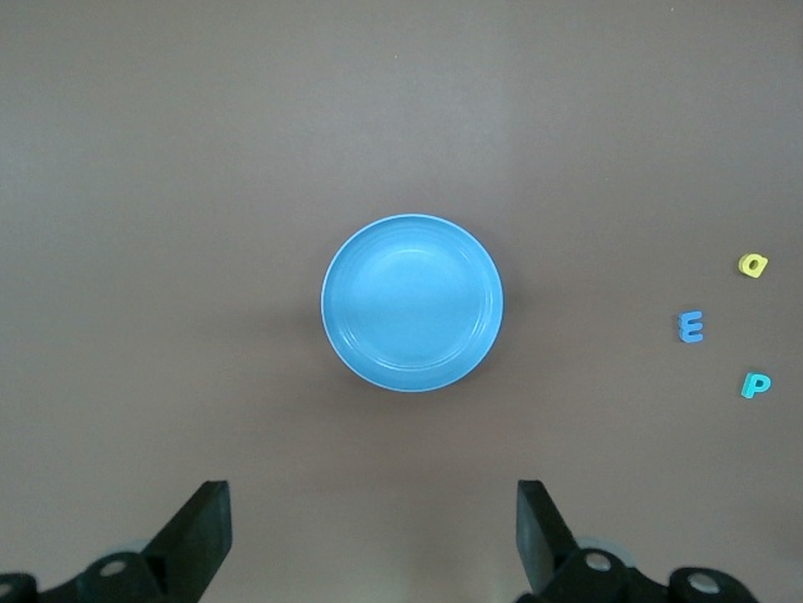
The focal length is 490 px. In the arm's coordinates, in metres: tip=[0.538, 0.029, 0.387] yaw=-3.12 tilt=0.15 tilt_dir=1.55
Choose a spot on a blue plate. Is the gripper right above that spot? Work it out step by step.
Blue plate: pixel (410, 295)
Going straight down, the gripper lands at: (398, 279)
Offset right in the picture ~ 0.015 m
Offset up in the picture ~ -0.018 m
Picture right, in the arm's axes = (cos(yaw), sin(yaw)) = (cos(-3.12), sin(-3.12)) = (-1.000, -0.022)
Picture up, in the arm's axes = (-sin(yaw), cos(yaw)) = (0.022, -1.000)
Move = offset right * picture right + offset up * picture up = 0.015 * (-1.000, -0.022) + (-0.018) * (0.022, -1.000) = (-0.015, 0.018) m
New position = tip + move = (0.538, 0.029) + (-0.015, 0.018) = (0.523, 0.047) m
Length of the move = sqrt((-0.015)**2 + 0.018**2) = 0.023 m
Lined up (within 0.02 m)? 0.023 >= 0.02, so no
